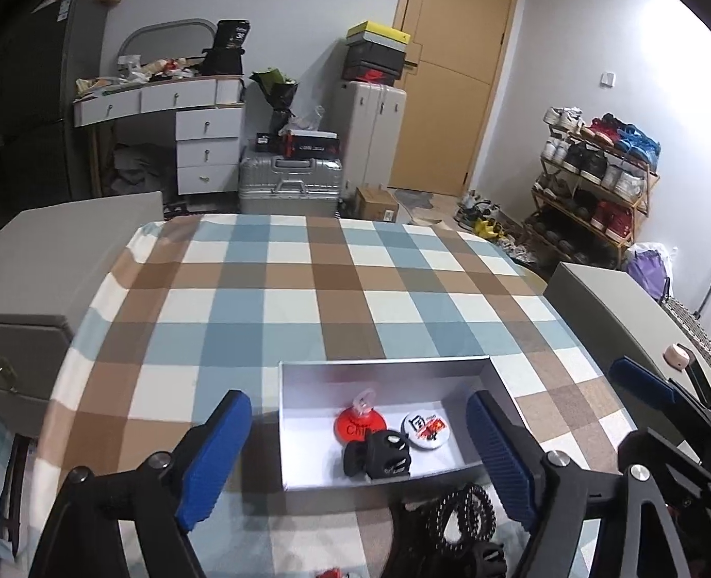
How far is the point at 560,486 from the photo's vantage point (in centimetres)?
5.4

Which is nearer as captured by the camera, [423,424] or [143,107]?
[423,424]

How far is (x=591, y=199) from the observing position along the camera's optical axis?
4.155ft

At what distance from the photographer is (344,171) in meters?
1.608

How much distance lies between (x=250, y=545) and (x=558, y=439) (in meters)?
0.311

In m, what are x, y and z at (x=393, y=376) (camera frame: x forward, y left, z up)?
(0.249, -0.030, -0.071)

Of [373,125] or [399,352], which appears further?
[373,125]

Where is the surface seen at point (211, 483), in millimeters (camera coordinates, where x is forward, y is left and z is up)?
(69, 40, -53)

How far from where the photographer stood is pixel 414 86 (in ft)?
6.086

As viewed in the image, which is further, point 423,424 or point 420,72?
point 420,72

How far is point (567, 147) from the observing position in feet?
4.043

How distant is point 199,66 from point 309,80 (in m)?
0.703

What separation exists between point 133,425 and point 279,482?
13.9 centimetres

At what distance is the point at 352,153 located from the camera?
61.53 inches

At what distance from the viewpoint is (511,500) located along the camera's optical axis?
6.4cm

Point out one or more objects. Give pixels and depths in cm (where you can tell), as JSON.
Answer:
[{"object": "desk", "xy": [255, 291], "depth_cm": 38.2}, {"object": "white badge", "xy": [425, 428], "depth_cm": 25.3}, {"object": "shallow white box", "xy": [307, 425], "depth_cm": 24.6}, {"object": "black bead bracelet", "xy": [461, 515]}, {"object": "red badge", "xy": [353, 422], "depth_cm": 24.6}]

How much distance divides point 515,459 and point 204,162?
1.729 meters

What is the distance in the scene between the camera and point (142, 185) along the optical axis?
143.6 centimetres
